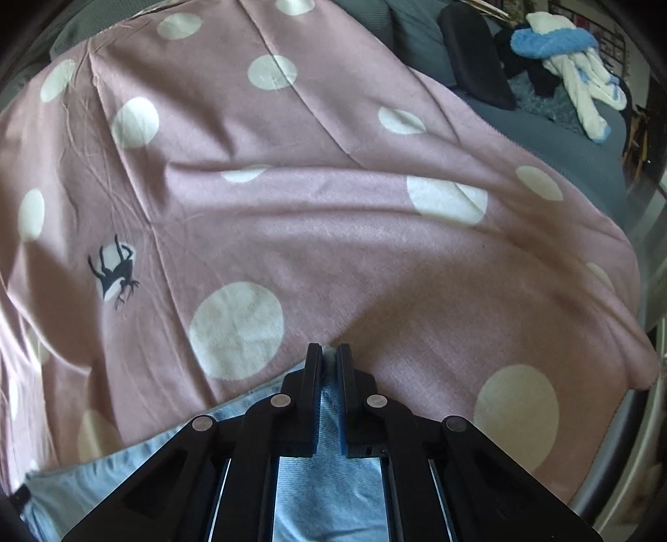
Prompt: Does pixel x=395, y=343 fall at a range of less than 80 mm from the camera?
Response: no

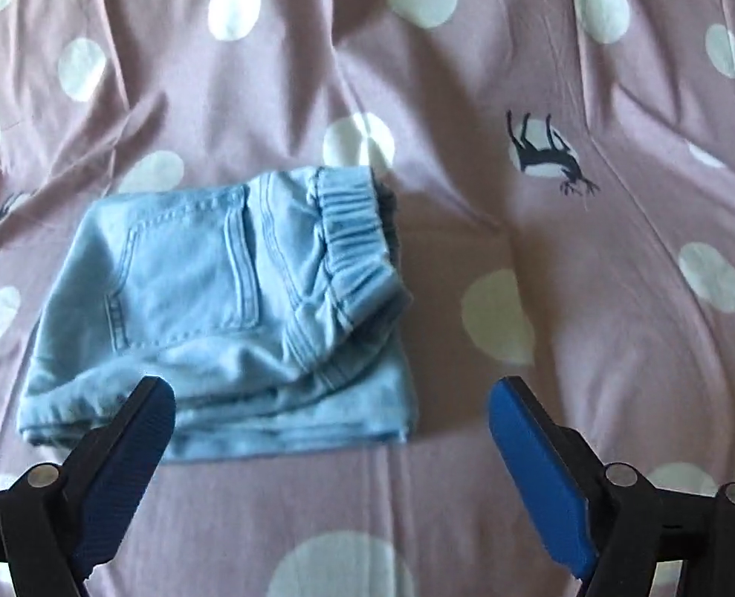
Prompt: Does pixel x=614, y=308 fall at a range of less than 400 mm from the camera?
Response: yes

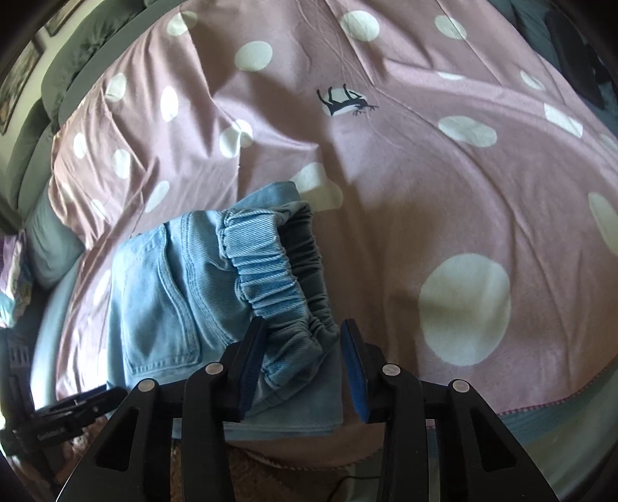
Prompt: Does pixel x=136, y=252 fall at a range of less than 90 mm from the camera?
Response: no

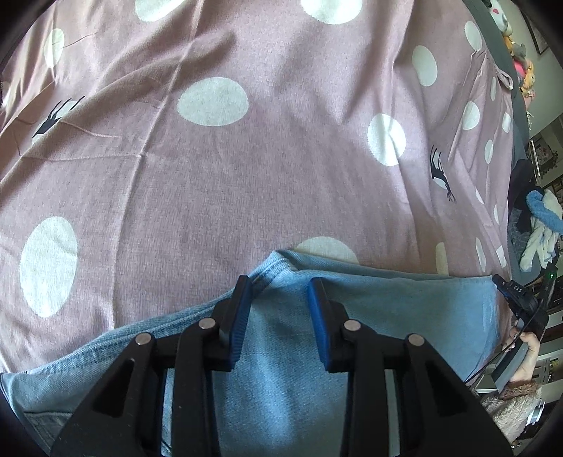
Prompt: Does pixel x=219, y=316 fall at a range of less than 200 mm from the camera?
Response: yes

